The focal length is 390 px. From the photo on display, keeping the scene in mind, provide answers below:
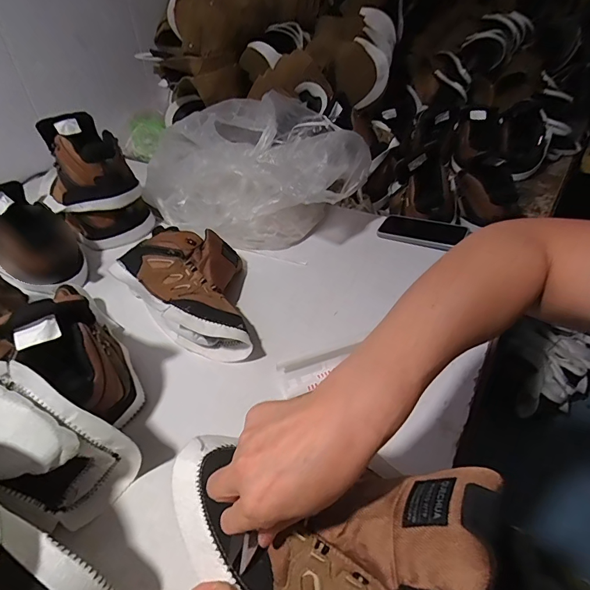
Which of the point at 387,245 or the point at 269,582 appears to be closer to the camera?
the point at 269,582

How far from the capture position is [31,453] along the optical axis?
1.116 feet

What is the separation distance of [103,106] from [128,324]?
36.75 inches

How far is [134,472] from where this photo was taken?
0.42 metres

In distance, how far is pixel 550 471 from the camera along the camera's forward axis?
1.19 m

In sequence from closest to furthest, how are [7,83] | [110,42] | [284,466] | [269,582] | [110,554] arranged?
1. [284,466]
2. [269,582]
3. [110,554]
4. [7,83]
5. [110,42]

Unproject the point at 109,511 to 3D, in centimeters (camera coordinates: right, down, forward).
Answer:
(-18.8, 21.9, 39.8)

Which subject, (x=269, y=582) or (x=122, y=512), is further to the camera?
(x=122, y=512)

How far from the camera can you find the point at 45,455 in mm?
341

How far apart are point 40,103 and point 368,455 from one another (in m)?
1.29

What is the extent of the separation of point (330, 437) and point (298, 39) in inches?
48.64

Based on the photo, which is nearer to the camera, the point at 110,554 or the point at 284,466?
the point at 284,466

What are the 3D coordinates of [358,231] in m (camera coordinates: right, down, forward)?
(0.128, -0.129, 0.795)

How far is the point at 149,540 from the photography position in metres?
0.38

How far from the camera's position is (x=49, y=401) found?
36.2cm

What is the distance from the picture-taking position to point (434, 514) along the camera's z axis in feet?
0.77

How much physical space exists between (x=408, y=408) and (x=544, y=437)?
4.294 ft

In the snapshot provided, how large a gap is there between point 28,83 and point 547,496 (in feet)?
6.05

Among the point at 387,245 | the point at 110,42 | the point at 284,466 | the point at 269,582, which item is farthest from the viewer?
the point at 110,42

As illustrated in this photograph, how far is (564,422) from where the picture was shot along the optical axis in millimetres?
1263

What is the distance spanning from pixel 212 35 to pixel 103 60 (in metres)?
0.39

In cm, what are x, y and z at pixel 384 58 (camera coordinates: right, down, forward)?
(26.2, -69.0, 114.6)

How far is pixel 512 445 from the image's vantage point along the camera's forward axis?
4.140 feet
